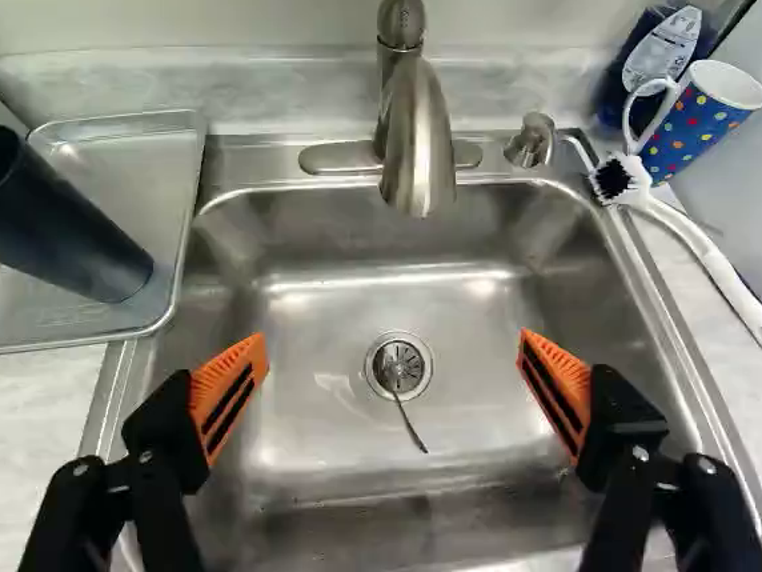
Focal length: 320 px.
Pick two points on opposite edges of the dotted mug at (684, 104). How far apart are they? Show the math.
True size ~ 9.9 cm
Opposite edges: (663, 78), (714, 143)
Size in pixels = sqrt((714 - 663)**2 + (143 - 78)**2) = 83 px
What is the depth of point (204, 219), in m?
0.401
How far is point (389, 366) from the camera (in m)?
0.537
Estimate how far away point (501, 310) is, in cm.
59.6
